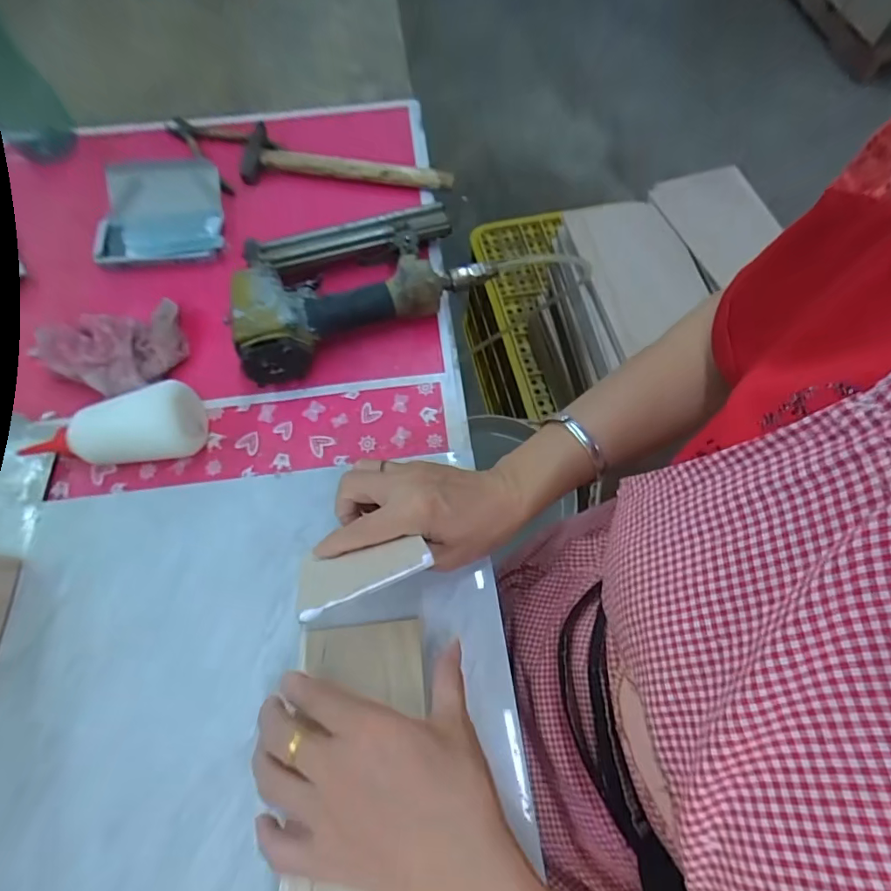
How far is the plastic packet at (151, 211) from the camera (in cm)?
54.6
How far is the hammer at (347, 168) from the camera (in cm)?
58.5
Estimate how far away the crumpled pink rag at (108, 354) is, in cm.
46.8
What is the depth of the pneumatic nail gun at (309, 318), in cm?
48.9
